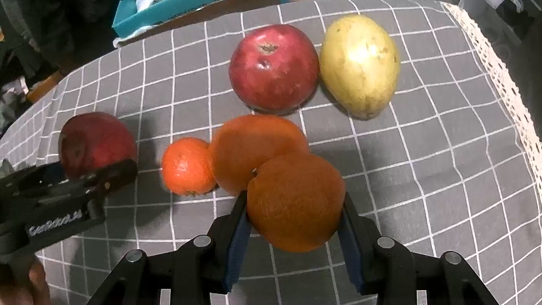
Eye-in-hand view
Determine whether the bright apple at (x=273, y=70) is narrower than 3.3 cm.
no
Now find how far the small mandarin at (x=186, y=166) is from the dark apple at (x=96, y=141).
7.3 cm
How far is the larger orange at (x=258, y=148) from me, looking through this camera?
12.8 cm
